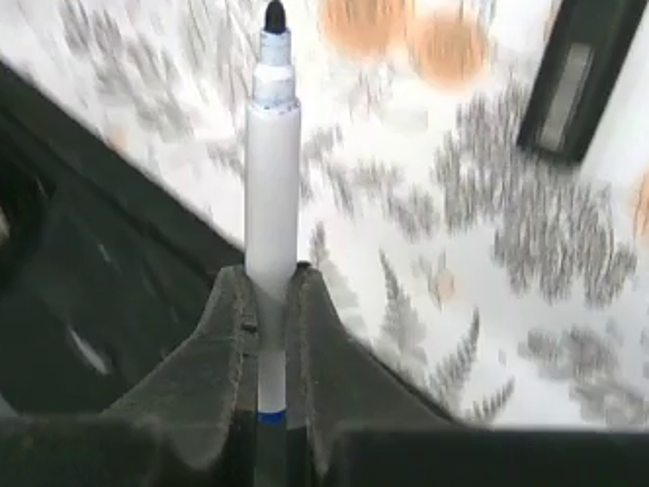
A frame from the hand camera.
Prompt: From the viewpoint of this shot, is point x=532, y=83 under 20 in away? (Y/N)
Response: Y.

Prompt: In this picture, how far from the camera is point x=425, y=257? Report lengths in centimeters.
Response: Around 29.9 cm.

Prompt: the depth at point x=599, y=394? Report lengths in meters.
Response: Around 0.272 m.

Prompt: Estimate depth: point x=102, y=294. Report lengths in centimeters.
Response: Around 37.2 cm.

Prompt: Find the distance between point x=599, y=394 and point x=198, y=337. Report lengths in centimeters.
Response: Around 20.1 cm.

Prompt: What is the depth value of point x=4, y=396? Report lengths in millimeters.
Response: Around 397 mm.

